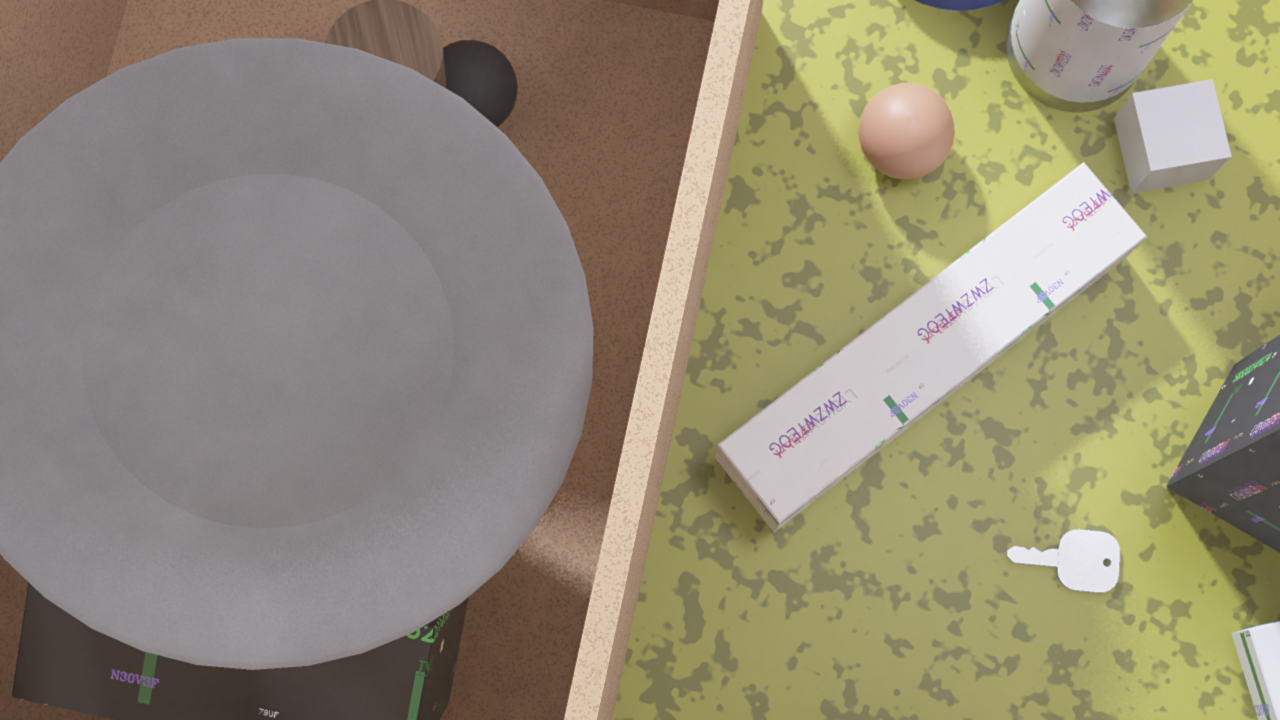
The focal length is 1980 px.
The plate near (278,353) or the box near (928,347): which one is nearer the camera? The plate is nearer the lens.
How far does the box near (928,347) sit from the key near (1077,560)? roughly 11.7 cm
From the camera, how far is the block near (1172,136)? Around 86.9 cm.
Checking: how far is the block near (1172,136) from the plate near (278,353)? Best guess: 41.3 cm.
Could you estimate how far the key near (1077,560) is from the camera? 86.6 cm or so.
